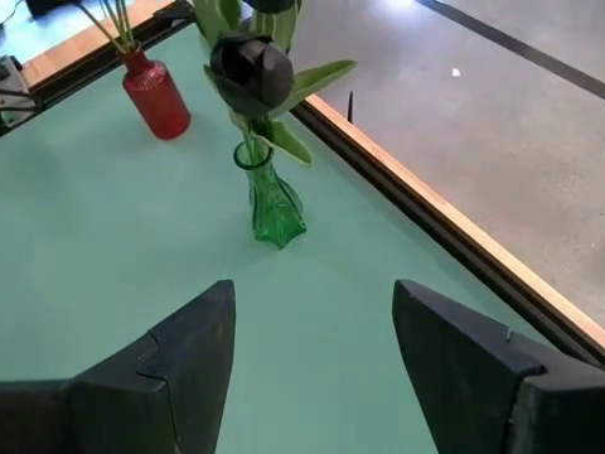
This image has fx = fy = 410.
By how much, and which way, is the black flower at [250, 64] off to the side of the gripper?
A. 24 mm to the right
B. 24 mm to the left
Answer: B
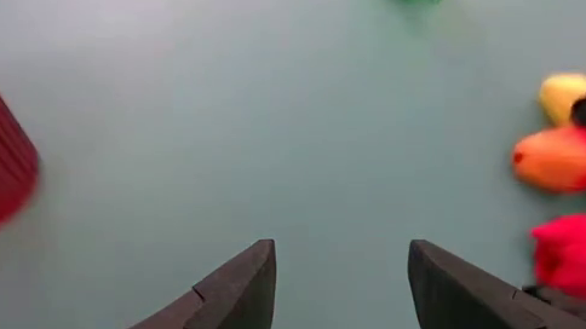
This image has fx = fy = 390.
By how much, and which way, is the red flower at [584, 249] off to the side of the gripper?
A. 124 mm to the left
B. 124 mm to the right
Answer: B
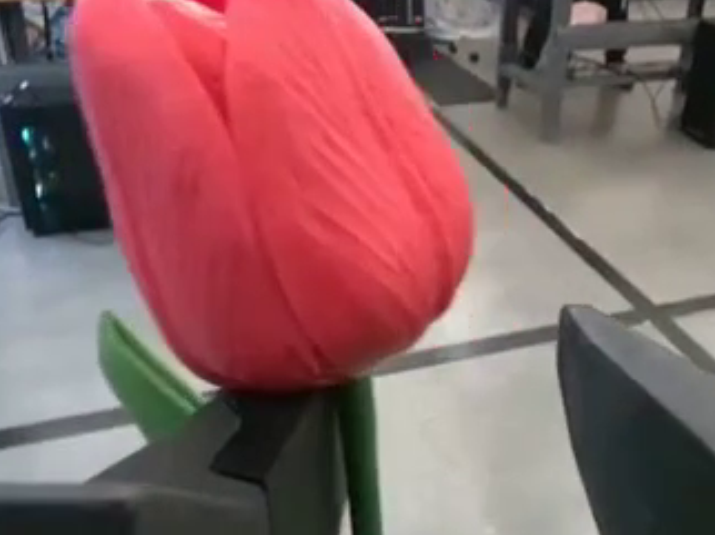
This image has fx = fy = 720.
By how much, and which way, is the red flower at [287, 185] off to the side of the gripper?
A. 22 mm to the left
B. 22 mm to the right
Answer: A
